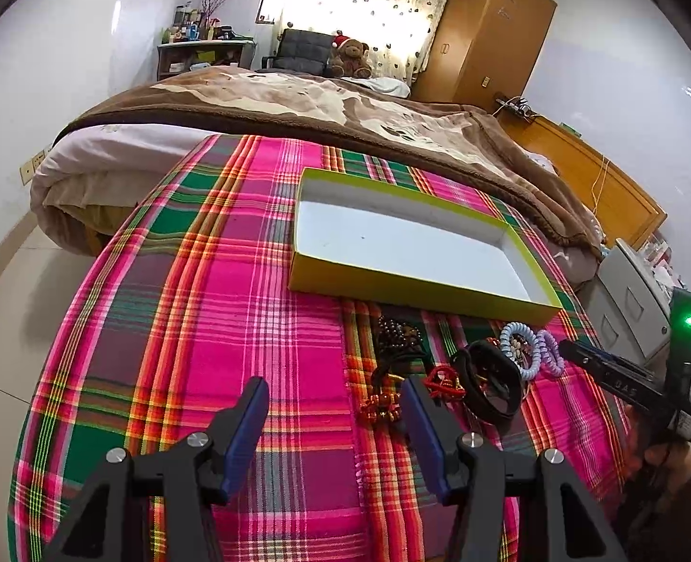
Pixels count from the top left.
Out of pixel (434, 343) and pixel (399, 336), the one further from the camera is pixel (434, 343).
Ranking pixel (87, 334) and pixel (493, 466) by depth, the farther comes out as pixel (87, 334).
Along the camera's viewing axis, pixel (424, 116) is fifty-two inches out.
